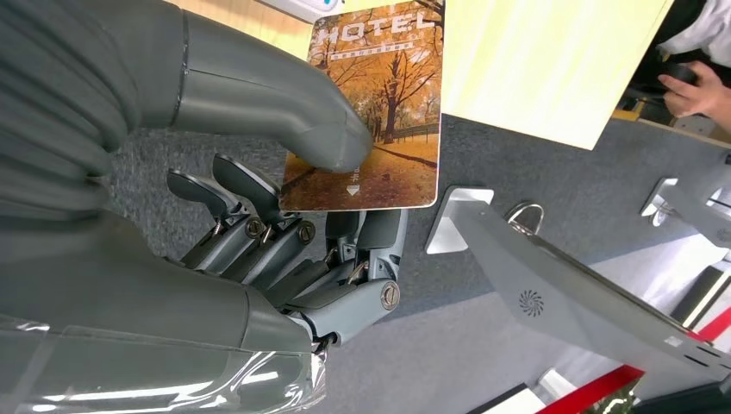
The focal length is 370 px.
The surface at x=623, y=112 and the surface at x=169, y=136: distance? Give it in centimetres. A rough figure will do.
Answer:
~212 cm
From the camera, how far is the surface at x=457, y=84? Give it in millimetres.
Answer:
~323 mm
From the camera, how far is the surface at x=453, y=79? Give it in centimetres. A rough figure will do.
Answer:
~32 cm
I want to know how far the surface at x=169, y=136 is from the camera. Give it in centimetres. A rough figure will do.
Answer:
~91 cm
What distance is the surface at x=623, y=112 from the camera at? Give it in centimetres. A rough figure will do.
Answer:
~192 cm
